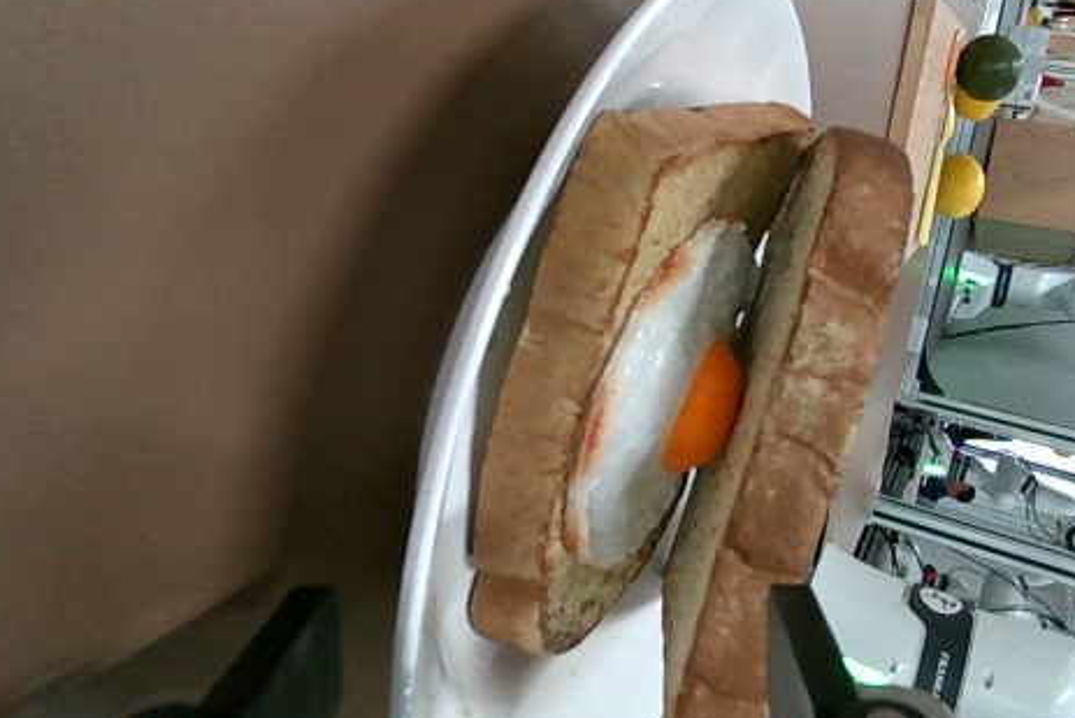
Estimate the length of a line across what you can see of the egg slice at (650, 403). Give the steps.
Actual size ≈ 8.2 cm
Edges: (590, 563), (719, 221)
Size in pixels = sqrt((719 - 590)^2 + (563 - 221)^2) = 366 px
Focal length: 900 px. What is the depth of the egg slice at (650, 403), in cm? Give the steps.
Depth = focal length * actual size / size in pixels = 900 * 8.2 / 366 = 20.2 cm
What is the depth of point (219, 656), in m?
0.141
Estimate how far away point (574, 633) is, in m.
0.222
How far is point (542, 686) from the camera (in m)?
0.228
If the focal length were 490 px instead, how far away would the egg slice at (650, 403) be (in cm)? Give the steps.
Depth = focal length * actual size / size in pixels = 490 * 8.2 / 366 = 11.0 cm
